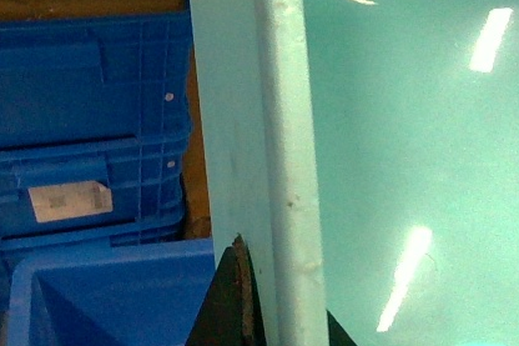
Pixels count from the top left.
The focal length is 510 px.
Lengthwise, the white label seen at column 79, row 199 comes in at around 9.4 centimetres.
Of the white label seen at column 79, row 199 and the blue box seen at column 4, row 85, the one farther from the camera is the white label.
